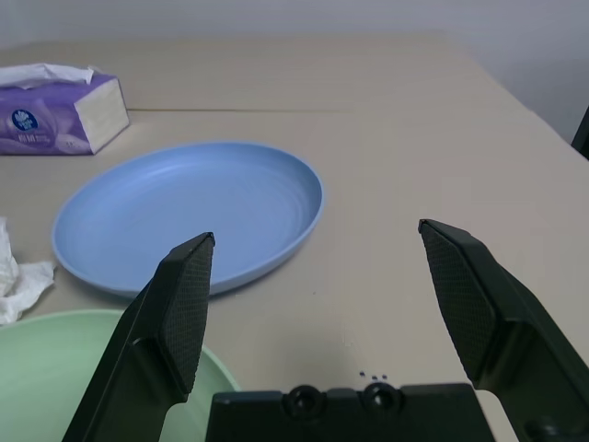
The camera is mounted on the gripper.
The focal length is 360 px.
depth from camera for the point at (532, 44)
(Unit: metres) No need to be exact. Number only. 0.82
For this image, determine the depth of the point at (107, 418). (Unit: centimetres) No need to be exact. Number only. 6
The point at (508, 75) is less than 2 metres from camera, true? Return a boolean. True
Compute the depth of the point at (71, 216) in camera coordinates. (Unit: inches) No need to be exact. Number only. 11
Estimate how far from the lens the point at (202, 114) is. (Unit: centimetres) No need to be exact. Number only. 50
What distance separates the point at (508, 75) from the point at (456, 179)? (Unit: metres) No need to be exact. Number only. 0.68
